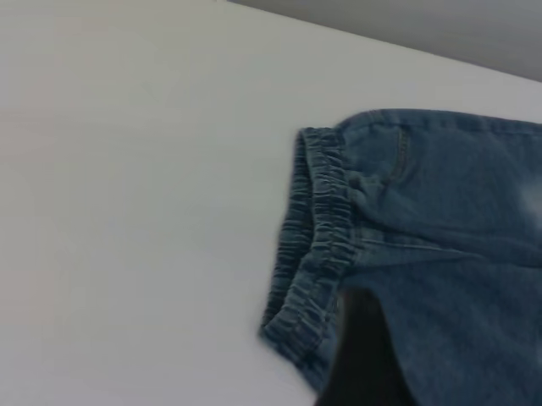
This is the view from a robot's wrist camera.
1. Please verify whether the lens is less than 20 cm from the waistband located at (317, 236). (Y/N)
N.
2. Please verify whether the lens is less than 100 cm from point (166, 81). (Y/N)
Y.
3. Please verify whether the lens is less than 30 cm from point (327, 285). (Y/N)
N.
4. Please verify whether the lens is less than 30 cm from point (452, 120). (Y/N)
N.
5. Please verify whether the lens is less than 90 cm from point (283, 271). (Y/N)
Y.
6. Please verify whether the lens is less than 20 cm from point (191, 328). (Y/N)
N.
